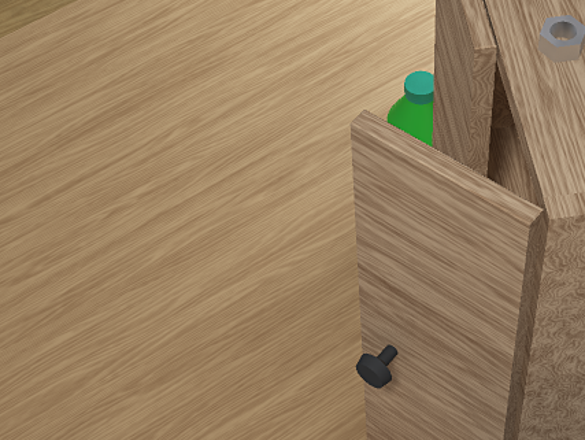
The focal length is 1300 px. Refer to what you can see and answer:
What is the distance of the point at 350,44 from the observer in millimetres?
1443

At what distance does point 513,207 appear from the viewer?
28.37 inches

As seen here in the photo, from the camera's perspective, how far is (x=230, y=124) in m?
1.383

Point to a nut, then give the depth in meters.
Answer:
[563,30], 0.793 meters

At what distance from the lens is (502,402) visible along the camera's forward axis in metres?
0.876

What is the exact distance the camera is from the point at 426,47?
1432 millimetres

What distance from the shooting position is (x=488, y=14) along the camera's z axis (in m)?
0.818

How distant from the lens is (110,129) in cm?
139.0

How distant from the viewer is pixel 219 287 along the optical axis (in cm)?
125.6
